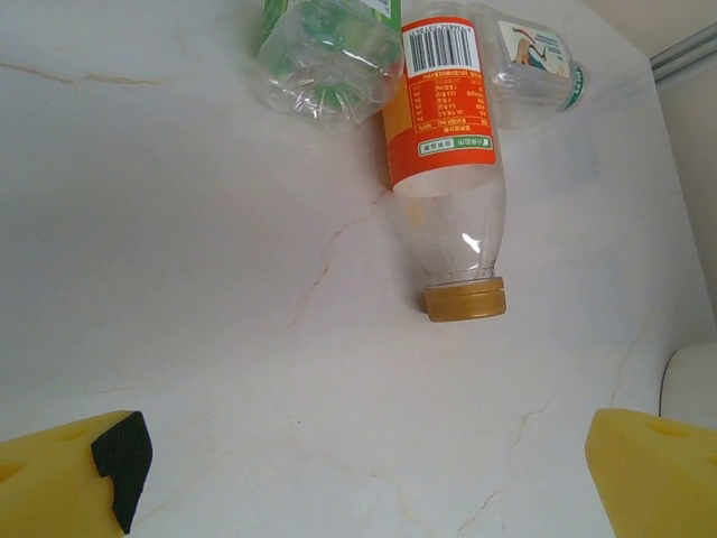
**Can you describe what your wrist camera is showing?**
Three clear plastic containers lie on a pale, marble-like surface with thin brownish veins. The middle one is a bottle with an orange and white label and a gold-brown cap, with a green-labelled one to its left and another clear one to its right. Two yellow gripper fingers show at the bottom corners, and part of a whitish object is visible at the right edge.

**Camera-wise, point column 486, row 170 or point column 364, row 30, which is closer?**
Point column 364, row 30.

**Quick one: point column 298, row 390 nearer the lens than point column 406, row 58?**
Yes.

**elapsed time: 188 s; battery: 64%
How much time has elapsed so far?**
188 seconds have elapsed.

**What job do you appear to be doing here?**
Possibly picking up empty bottles.

**Would you say the orange-labelled bottle at pixel column 447, row 168 is behind point column 343, row 24, depth-wise, from the camera's view?**
Yes.

**Roughly how far is point column 480, row 172 from point column 406, row 58 in the actual scene? Roughly is fine.**
0.07 m.

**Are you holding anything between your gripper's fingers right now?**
No, there is nothing between the fingers.

